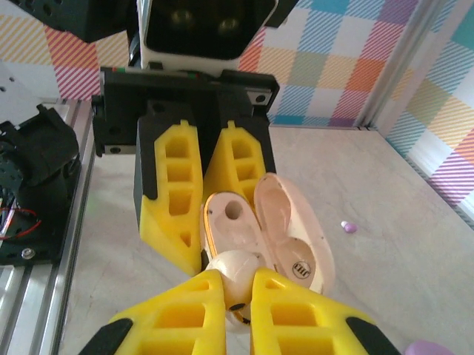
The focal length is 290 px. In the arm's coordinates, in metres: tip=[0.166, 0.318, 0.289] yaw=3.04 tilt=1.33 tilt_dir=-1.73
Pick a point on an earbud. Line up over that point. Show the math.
Earbud: pixel (235, 273)
Spot straight below the gripper: (238, 288)
Gap right in the image ≈ -0.003 m
Gap up in the image ≈ -0.001 m
Image right, in the arm's axes = (cos(yaw), sin(yaw)) = (cos(3.04), sin(3.04)) = (-0.995, 0.101)
Image up, in the arm's axes = (-sin(yaw), cos(yaw)) = (-0.101, -0.995)
Move = gap right × image right + gap up × image up = -0.003 × (-0.995, 0.101) + (-0.001) × (-0.101, -0.995) = (0.003, 0.001) m
New position = tip + move = (0.166, 0.318) + (0.003, 0.001) = (0.169, 0.319) m
Distance to move = √(0.003² + 0.001²) = 0.003 m
Lined up to begin with (within 0.02 m)? 0.003 < 0.02, so yes
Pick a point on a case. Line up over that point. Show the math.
Case: pixel (231, 218)
Spot straight below the gripper: (238, 288)
Gap right in the image ≈ -0.002 m
Gap up in the image ≈ 0.035 m
Image right, in the arm's axes = (cos(yaw), sin(yaw)) = (cos(3.04), sin(3.04)) = (-0.995, 0.101)
Image up, in the arm's axes = (-sin(yaw), cos(yaw)) = (-0.101, -0.995)
Move = gap right × image right + gap up × image up = -0.002 × (-0.995, 0.101) + 0.035 × (-0.101, -0.995) = (-0.002, -0.035) m
New position = tip + move = (0.166, 0.318) + (-0.002, -0.035) = (0.164, 0.283) m
Distance to move = √((-0.002)² + (-0.035)²) = 0.035 m
Lined up to begin with (within 0.02 m)? 0.035 ≥ 0.02, so no
